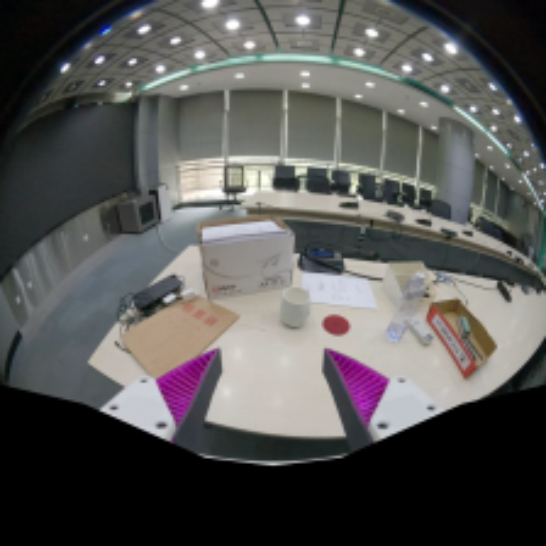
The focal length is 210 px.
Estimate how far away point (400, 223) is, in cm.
184.2
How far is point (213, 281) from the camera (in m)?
0.698
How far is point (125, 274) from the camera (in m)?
2.255
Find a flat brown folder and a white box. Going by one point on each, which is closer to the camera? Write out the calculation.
Flat brown folder: at (176, 332), depth ≈ 58.7 cm
White box: at (247, 257), depth ≈ 69.1 cm
Depths: 58.7 < 69.1
Closer to the camera: flat brown folder
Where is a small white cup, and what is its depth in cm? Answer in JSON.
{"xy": [296, 308], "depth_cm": 59.4}
